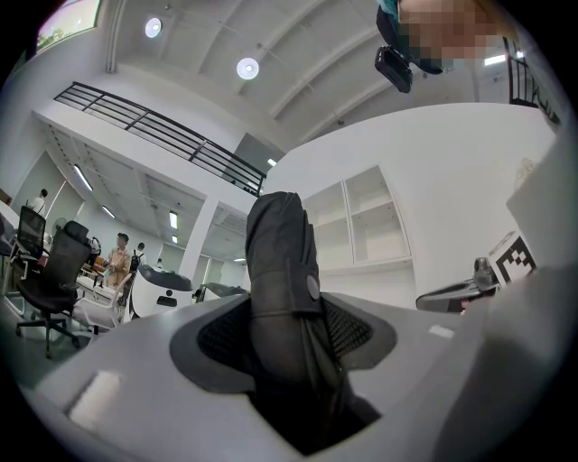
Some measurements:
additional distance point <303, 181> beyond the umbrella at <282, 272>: 1.78 m
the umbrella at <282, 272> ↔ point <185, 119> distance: 4.11 m
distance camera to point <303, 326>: 0.08 m
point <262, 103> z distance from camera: 3.43 m
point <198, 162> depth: 2.28 m
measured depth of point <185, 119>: 2.24 m
